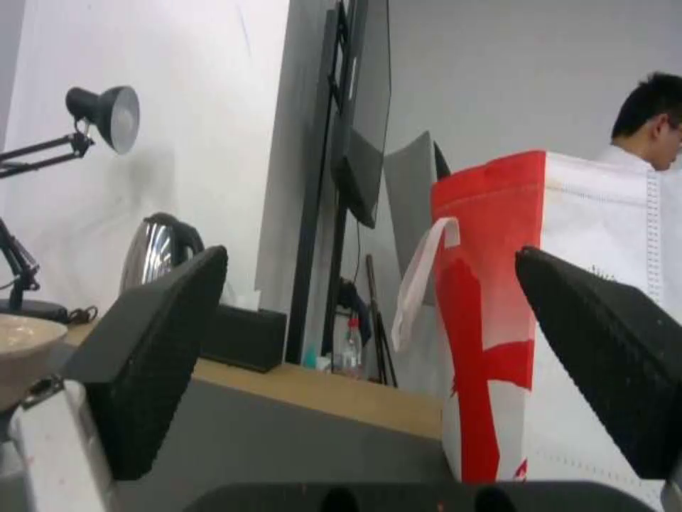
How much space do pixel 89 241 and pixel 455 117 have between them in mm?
2497

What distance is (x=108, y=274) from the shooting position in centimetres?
99.8

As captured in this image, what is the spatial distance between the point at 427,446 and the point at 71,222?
1104 millimetres

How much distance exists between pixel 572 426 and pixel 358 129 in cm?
74.4

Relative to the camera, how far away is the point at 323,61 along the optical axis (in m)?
1.043

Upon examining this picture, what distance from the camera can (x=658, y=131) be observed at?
1.136 metres

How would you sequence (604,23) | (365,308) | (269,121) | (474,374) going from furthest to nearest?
(604,23)
(365,308)
(269,121)
(474,374)

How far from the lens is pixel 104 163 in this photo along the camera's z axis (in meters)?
1.018

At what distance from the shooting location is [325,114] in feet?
3.405

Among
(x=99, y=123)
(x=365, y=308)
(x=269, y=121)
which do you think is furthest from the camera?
(x=365, y=308)

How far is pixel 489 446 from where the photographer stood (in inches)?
11.89

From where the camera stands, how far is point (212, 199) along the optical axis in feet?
3.129

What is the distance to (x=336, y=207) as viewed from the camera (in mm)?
1470

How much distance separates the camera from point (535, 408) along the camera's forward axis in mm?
276

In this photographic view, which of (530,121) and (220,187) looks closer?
(220,187)

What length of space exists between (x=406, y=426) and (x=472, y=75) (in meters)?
2.626

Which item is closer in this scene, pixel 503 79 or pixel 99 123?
pixel 99 123

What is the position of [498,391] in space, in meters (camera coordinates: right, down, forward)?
(0.136, 0.087, 0.300)

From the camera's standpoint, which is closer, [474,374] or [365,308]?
[474,374]

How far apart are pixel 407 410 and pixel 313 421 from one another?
243 mm

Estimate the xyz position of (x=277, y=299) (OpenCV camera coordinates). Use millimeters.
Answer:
(-204, 96, 1081)

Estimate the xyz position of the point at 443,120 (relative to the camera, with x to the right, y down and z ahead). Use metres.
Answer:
(0.802, -0.819, 2.736)

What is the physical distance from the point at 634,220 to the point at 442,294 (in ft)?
0.571
